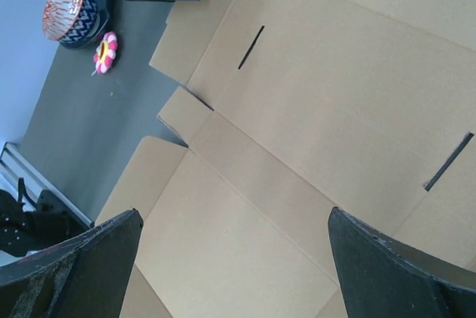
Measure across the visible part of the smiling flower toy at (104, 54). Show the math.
Actual size ≈ 7.2 cm
Opposite edges: (97, 72), (114, 32)
Size in pixels = √((114 − 97)² + (72 − 32)²) = 43 px
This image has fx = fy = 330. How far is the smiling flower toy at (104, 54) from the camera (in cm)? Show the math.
Distance from the camera = focal length × actual size ÷ size in pixels = 330 × 7.2 ÷ 43 = 55.3 cm
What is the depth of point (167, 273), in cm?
42.7
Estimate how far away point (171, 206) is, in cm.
44.0
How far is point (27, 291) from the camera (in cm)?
7.0
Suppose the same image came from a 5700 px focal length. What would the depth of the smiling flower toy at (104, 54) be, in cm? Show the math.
Distance from the camera = focal length × actual size ÷ size in pixels = 5700 × 7.2 ÷ 43 = 954.4 cm
